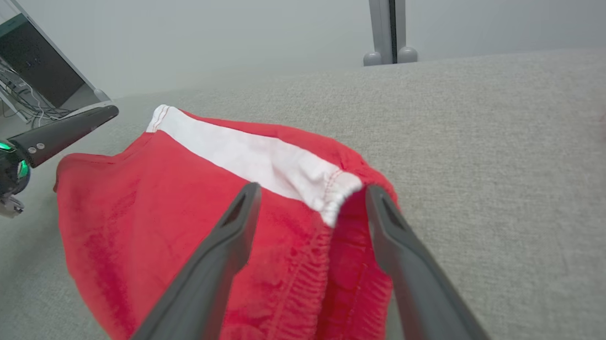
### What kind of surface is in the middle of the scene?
It is a flat, grey surface with a slightly speckled texture.

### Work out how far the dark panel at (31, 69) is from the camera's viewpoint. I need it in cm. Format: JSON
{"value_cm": 163.0}

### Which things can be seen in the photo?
Cloth, gripper fingers, part of another robotic device, cables, a dark panel, a metal post

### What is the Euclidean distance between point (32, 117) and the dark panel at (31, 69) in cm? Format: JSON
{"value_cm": 32.2}

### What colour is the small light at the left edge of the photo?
Green

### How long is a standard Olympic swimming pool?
A standard Olympic swimming pool is 50 metres long.

